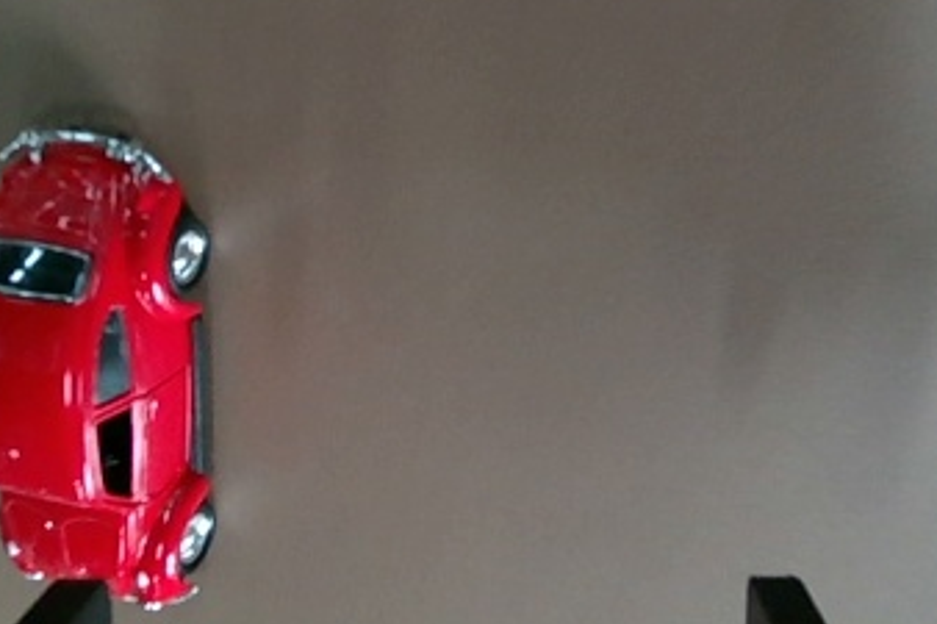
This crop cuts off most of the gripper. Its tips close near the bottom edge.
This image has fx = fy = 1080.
can u tell if the toy seen at (84, 375) is left or right of gripper left
How deep is the toy seen at (84, 375) relative to the fingertips, in the gripper's pointing direction, in inches? Leave out the unit. 2.1
